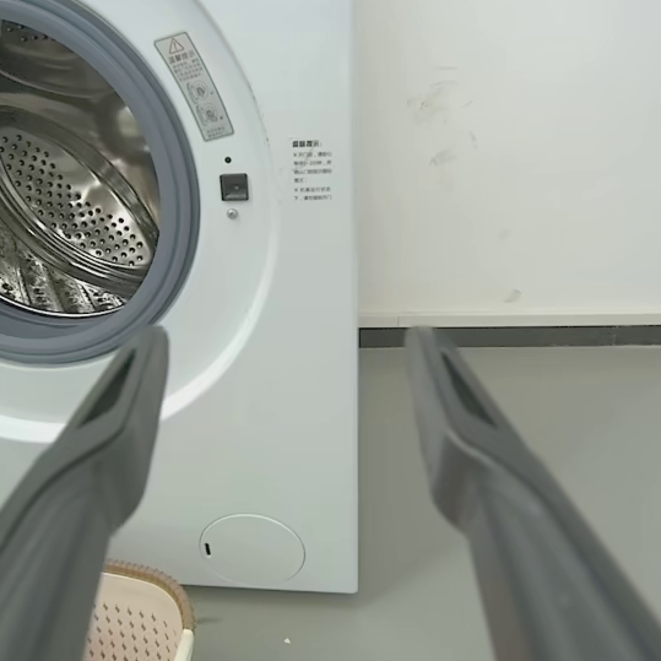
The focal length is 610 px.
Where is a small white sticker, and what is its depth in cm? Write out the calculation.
Position in the image: (179, 57)
Edge pixels: (171, 36), (222, 136)
Size in pixels = sqrt((222 - 171)^2 + (136 - 36)^2) = 112 px
Real size ≈ 8.1 cm
Depth = focal length * real size / size in pixels = 610 * 8.1 / 112 = 44.1 cm
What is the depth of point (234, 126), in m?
0.473
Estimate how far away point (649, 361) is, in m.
1.090
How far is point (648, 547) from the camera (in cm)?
72.9
